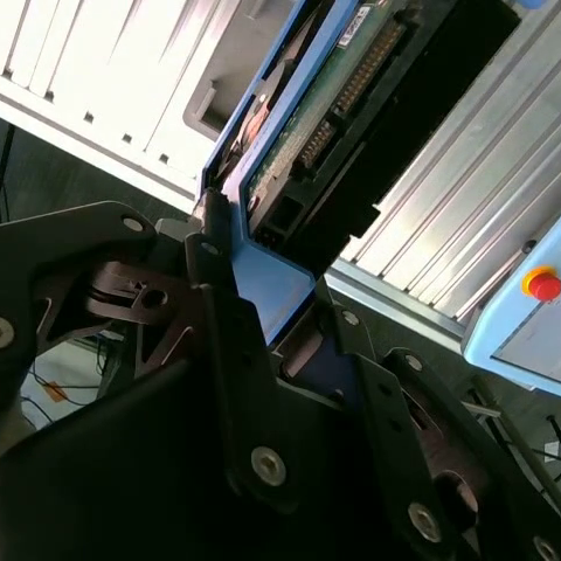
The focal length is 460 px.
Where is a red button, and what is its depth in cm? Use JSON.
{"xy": [544, 284], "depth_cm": 47.1}
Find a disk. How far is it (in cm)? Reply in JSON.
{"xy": [339, 104], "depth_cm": 11.6}
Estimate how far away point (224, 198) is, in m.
0.158
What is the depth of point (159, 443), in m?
0.068
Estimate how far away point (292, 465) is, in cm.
6.8
